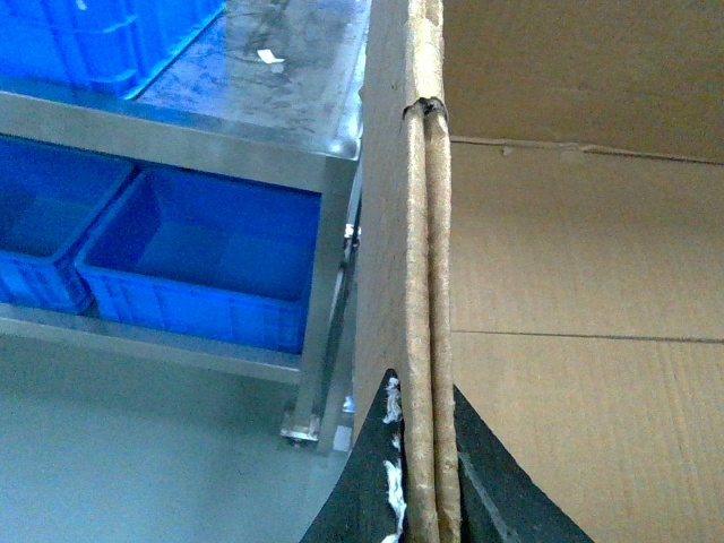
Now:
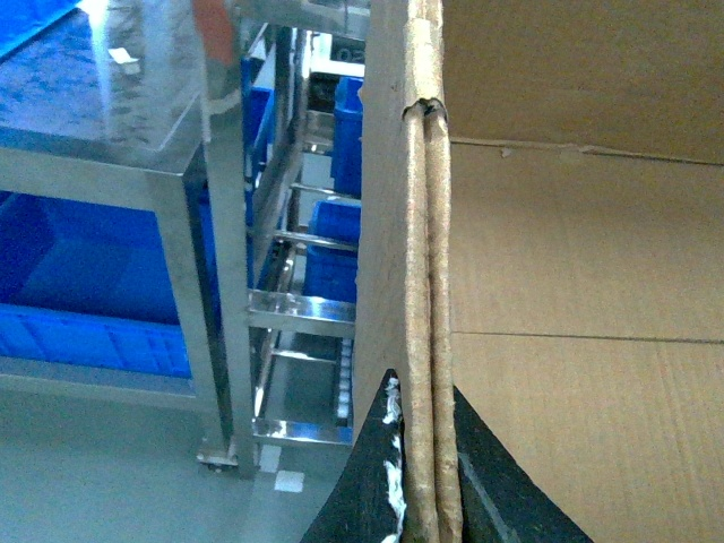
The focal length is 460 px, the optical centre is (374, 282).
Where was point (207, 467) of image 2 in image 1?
[287, 442]
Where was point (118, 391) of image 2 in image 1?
[228, 361]
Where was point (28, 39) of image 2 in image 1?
[191, 40]
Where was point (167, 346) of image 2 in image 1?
[278, 321]
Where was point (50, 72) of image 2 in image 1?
[215, 70]
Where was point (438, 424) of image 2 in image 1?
on the gripper
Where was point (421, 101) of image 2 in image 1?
moved
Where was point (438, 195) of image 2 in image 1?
moved
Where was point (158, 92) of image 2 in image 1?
[307, 89]
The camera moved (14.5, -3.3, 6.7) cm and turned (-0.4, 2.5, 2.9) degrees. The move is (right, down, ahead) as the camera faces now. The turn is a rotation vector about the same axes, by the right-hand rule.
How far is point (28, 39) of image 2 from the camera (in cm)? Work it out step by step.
Same point in image 1: (191, 40)
Lens distortion: small
Without the rotation = (191, 40) rotated by (0.4, -2.5, -2.9) degrees = (154, 41)
Shift in x = 154 − 28 = 126 px
Pixels from centre = 154 − 374 = -220 px
Depth = (focal length × move right − pixels from centre × move ahead) / shift = (460 × 14.5 − (-220) × 6.7) / 126 = (6670 − (-1474)) / 126 = 8144 / 126 = 64.6 cm
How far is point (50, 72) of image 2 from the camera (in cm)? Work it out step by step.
Same point in image 1: (215, 70)
Lens distortion: small
Without the rotation = (215, 70) rotated by (0.4, -2.5, -2.9) degrees = (181, 71)
Shift in x = 181 − 50 = 131 px
Pixels from centre = 181 − 374 = -193 px
Depth = (focal length × move right − pixels from centre × move ahead) / shift = (460 × 14.5 − (-193) × 6.7) / 131 = (6670 − (-1293.1)) / 131 = 7963.1 / 131 = 60.8 cm
